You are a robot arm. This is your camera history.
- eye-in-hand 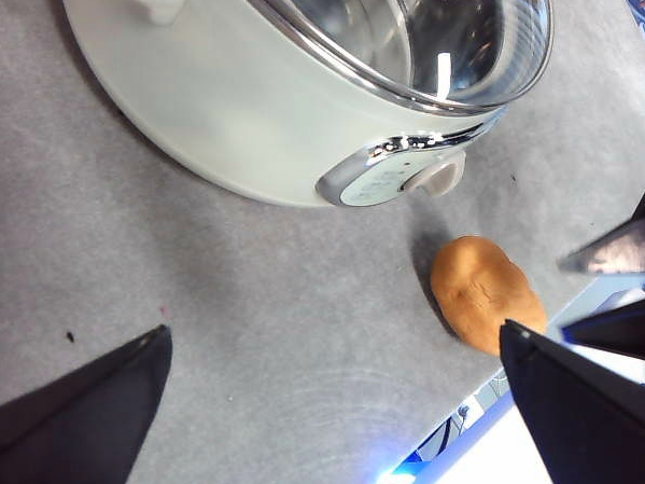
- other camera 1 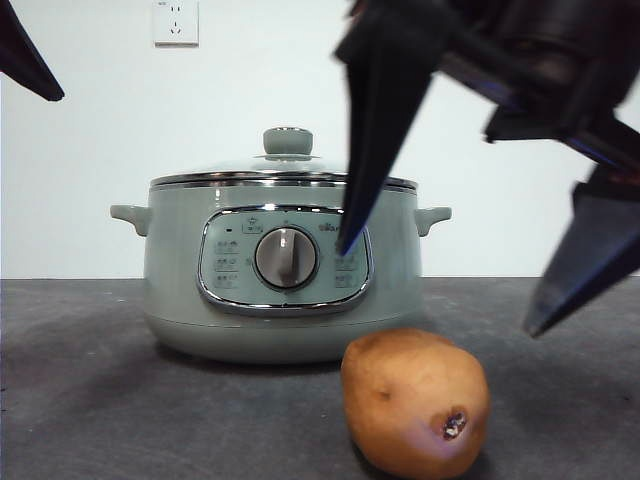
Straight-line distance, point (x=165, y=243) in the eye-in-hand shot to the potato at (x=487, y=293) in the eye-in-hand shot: 21.1 centimeters.
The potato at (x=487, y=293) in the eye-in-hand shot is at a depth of 33.3 centimeters.
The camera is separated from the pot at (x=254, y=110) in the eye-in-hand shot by 20.5 centimeters.
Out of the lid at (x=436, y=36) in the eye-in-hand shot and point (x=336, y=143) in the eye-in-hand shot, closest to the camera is point (x=336, y=143) in the eye-in-hand shot.
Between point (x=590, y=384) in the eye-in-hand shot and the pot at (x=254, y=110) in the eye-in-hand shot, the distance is 16.0 centimeters.
